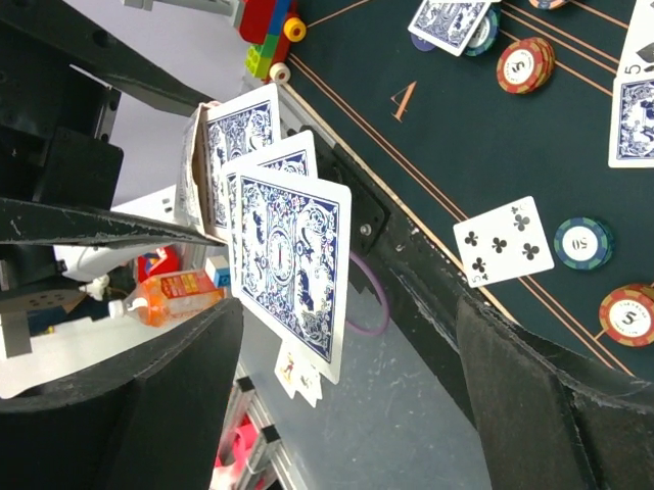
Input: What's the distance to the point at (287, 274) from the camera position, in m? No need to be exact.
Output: The camera is 0.16m from the point at (287, 274).
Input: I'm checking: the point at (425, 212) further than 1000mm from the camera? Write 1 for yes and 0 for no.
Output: 0
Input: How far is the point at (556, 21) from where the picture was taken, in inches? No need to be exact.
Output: About 13in.
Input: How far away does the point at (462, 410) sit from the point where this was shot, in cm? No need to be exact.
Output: Its depth is about 44cm.
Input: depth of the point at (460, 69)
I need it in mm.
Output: 406mm, roughly.
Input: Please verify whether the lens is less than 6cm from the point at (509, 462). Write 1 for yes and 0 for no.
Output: 0
